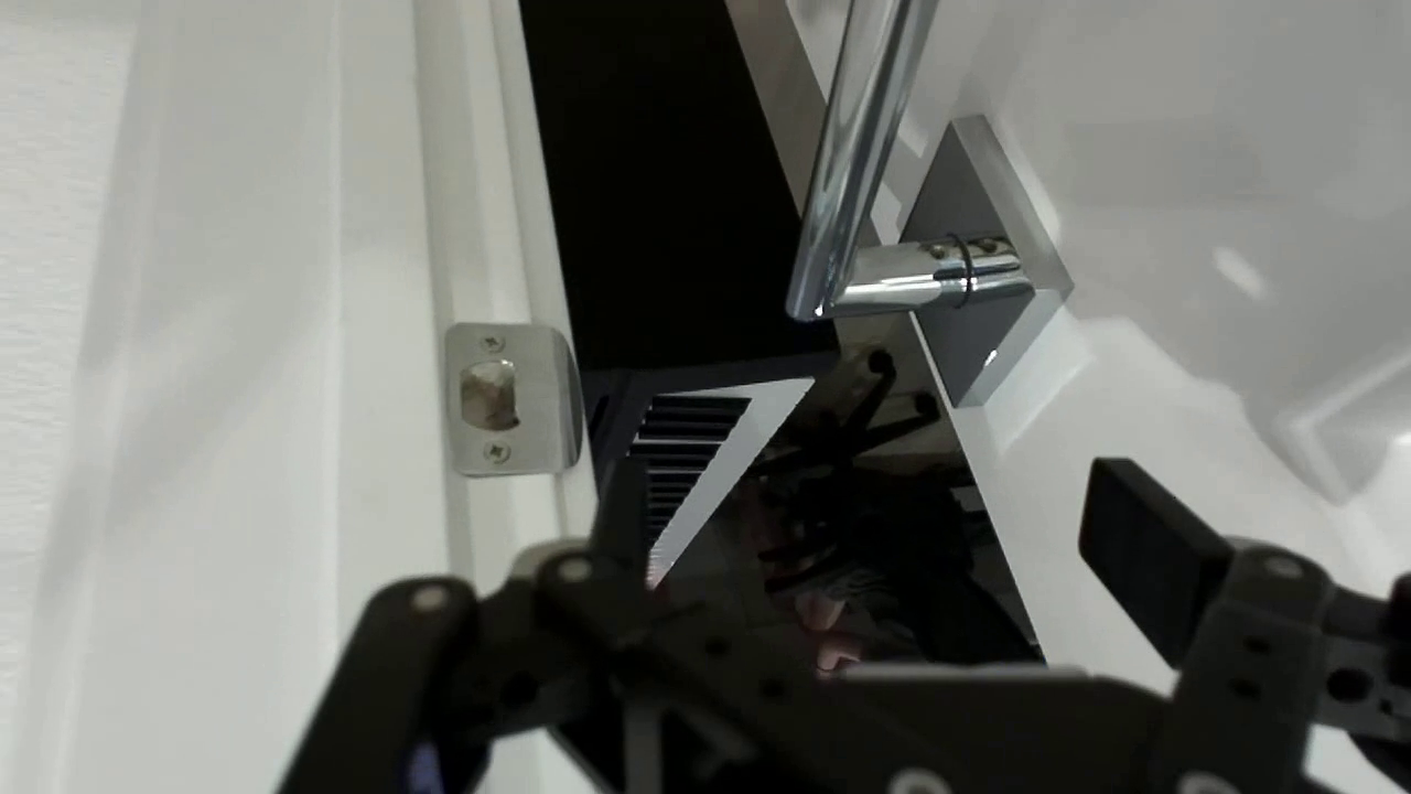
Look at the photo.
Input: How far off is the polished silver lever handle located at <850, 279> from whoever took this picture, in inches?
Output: 9.7 in
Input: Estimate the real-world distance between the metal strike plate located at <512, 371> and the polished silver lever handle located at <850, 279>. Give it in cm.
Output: 10.6 cm
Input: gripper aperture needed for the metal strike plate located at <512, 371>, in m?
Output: 0.040 m
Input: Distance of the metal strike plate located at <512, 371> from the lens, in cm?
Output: 24.6 cm
